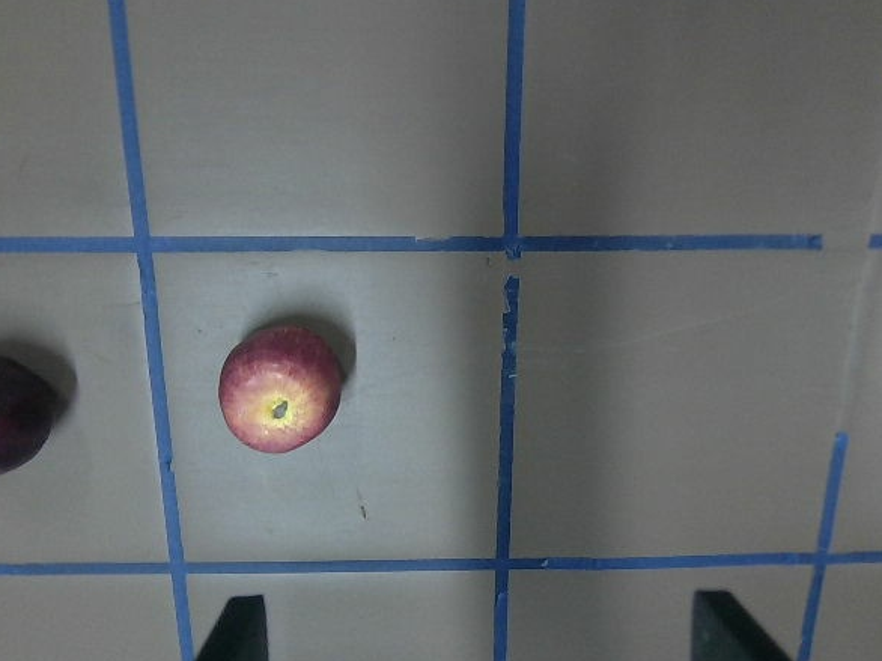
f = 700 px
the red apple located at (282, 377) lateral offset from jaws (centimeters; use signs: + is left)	+10
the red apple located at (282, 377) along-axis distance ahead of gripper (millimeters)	254
